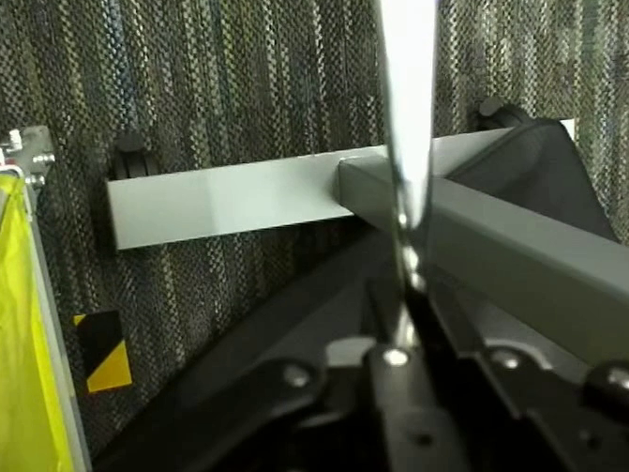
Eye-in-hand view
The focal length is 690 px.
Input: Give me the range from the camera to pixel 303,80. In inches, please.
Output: About 33.7 in
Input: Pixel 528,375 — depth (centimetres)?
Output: About 12.2 cm
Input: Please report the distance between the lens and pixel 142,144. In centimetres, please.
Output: About 82.0 cm
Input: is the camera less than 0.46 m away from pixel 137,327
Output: No
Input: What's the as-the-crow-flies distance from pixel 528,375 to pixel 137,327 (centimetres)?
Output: About 79.2 cm
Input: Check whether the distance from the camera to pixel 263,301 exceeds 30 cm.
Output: Yes
